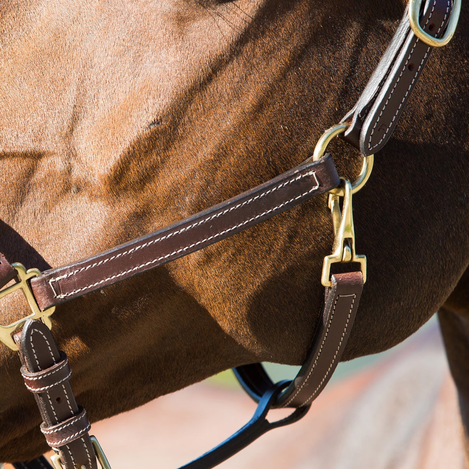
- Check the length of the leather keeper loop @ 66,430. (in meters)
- It measures roughly 0.03 m.
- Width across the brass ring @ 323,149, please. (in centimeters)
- Something like 5 cm.
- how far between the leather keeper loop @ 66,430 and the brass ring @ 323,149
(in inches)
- That's roughly 11 in.
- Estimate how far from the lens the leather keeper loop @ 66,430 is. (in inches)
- Close to 27 in.
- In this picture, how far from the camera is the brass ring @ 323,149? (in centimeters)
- Close to 69 cm.
